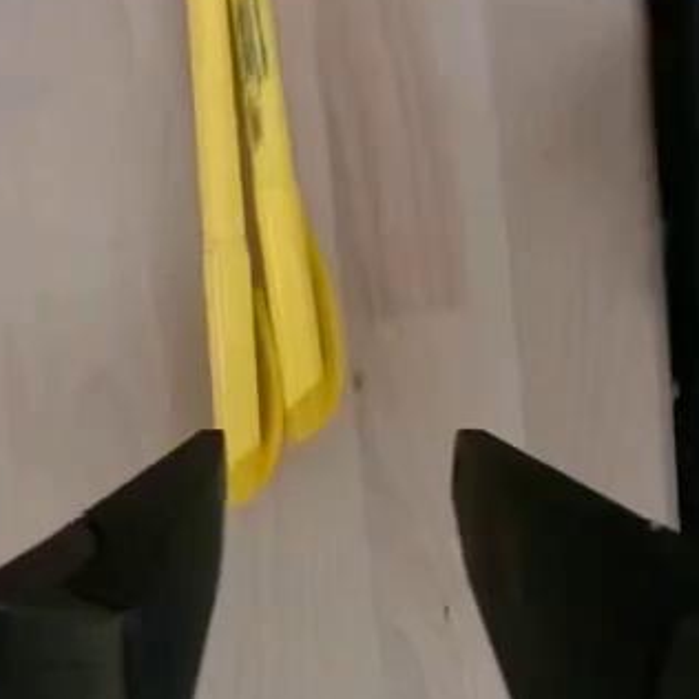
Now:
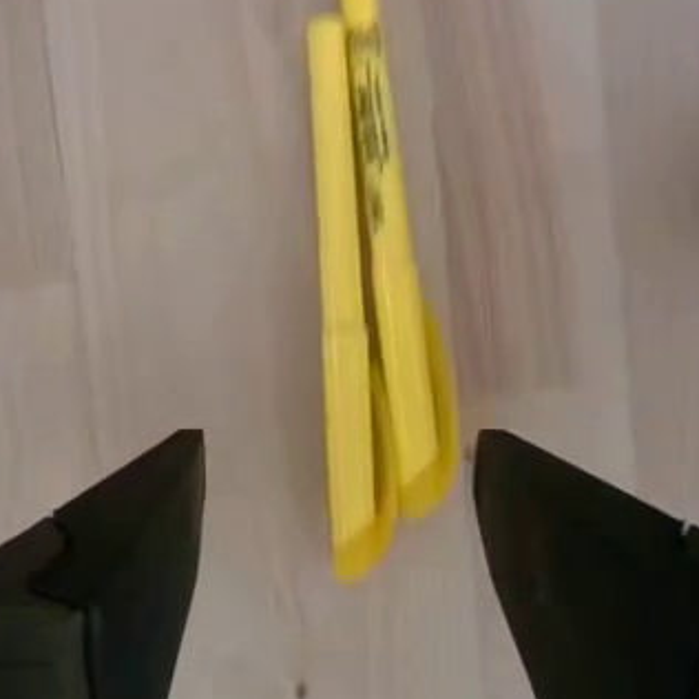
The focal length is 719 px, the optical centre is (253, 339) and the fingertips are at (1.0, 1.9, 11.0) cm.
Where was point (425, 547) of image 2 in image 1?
[314, 472]
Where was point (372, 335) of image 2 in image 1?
[255, 257]
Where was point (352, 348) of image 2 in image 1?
[234, 267]
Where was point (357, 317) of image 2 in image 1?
[238, 237]
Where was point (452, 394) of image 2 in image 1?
[338, 320]
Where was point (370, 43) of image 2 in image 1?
out of view
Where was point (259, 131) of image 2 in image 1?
[131, 35]
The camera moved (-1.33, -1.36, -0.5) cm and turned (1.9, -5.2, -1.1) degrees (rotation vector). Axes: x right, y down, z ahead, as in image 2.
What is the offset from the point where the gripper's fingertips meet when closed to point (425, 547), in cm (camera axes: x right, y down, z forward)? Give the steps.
In image 1: (314, 472)
Lens distortion: small
Without the rotation = (314, 472) rotated by (-1.9, 5.2, 1.1) degrees = (378, 500)
Parallax in x = 378 - 425 = -47 px
Pixels from centre = 378 - 253 = 125 px
Depth = (focal length * move right - pixels from centre * move ahead) / parallax = (719 * (-1.33) - 125 * (-0.5)) / (-47) = (-956.27 - (-62.5)) / (-47) = -893.77 / (-47) = 19.0 cm
Right of the camera = (x - centre x) * depth / focal length = (425 - 253) * 19.0 / 719 = 4.5 cm
Down from the camera = (y - centre y) * depth / focal length = (547 - 339) * 19.0 / 719 = 5.5 cm
Offset = (right, down, depth) - fingertips = (4.5, 5.5, 19.0) - (1.0, 1.9, 11.0) = (3.5, 3.6, 8.0) cm
Between the fingers? no
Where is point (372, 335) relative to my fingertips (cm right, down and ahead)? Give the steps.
In image 1: (255, 257)
Lens distortion: small
Without the rotation = (255, 257) rotated by (-1.9, 5.2, 1.1) degrees = (322, 281)
Parallax in y = 281 - 335 = -54 px
Pixels from centre = 281 - 339 = -58 px
Depth = (focal length * move down - pixels from centre * move ahead) / parallax = (719 * (-1.36) - (-58) * (-0.5)) / (-54) = (-977.84 - 29) / (-54) = -1006.84 / (-54) = 18.6 cm
Right of the camera = (x - centre x) * depth / focal length = (372 - 253) * 18.6 / 719 = 3.1 cm
Down from the camera = (y - centre y) * depth / focal length = (335 - 339) * 18.6 / 719 = -0.1 cm
Offset = (right, down, depth) - fingertips = (3.1, -0.1, 18.6) - (1.0, 1.9, 11.0) = (2.1, -2.0, 7.6) cm
Between the fingers? no
